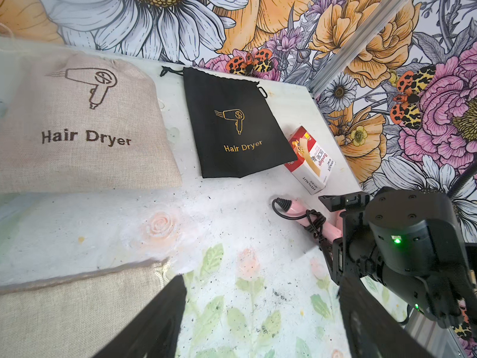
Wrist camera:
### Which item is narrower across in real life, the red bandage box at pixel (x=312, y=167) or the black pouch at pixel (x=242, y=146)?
The red bandage box.

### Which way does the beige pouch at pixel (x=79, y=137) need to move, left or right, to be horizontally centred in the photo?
Right.

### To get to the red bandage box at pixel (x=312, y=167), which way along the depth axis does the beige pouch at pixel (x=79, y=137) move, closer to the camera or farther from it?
Farther.

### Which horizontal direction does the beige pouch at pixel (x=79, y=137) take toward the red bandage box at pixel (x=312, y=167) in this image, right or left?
Right.

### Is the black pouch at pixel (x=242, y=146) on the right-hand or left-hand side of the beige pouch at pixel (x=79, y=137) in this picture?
Right.

